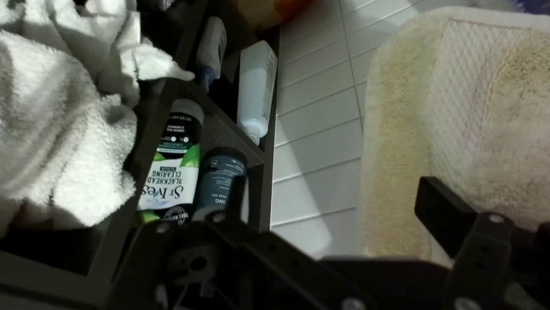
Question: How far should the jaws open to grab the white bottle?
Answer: The physical width of the white bottle comes out to 2.4 inches.

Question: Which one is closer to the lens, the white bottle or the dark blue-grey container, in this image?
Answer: The nearer to the camera, of the white bottle and the dark blue-grey container, is the dark blue-grey container.

